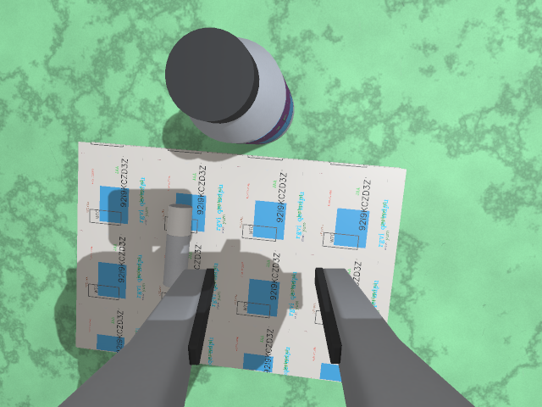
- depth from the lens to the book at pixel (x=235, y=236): 26 centimeters
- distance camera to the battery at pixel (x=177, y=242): 25 centimeters
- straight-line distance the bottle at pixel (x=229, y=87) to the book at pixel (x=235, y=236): 14 centimeters
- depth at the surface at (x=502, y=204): 26 centimeters
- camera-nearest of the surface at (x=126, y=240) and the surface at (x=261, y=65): The surface at (x=261, y=65)
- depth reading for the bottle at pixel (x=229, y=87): 14 centimeters
